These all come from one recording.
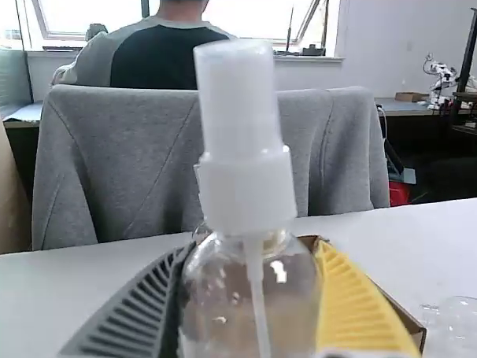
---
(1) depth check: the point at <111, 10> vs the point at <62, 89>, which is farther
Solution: the point at <111, 10>
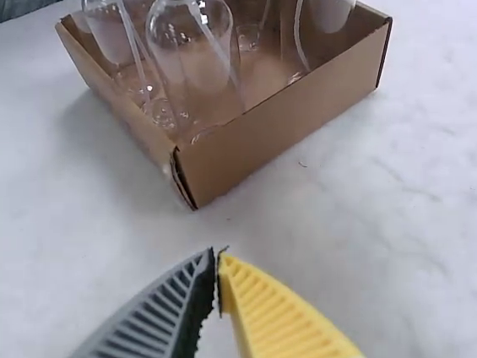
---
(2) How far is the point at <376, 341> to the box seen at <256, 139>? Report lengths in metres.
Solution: 0.12 m
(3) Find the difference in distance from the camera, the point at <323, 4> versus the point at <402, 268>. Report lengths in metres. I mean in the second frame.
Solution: 0.07 m
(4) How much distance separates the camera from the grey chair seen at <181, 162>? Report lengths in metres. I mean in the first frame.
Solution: 0.57 m
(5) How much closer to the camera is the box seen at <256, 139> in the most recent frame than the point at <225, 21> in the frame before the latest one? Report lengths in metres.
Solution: 2.61 m
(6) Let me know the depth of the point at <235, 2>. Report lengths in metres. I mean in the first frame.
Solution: 2.79 m
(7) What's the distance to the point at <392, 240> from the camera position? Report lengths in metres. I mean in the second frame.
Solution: 0.20 m
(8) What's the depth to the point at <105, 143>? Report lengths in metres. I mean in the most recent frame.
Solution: 0.26 m
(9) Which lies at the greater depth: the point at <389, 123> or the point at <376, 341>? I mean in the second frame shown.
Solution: the point at <389, 123>
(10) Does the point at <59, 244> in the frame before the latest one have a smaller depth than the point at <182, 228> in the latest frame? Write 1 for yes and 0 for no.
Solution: 0
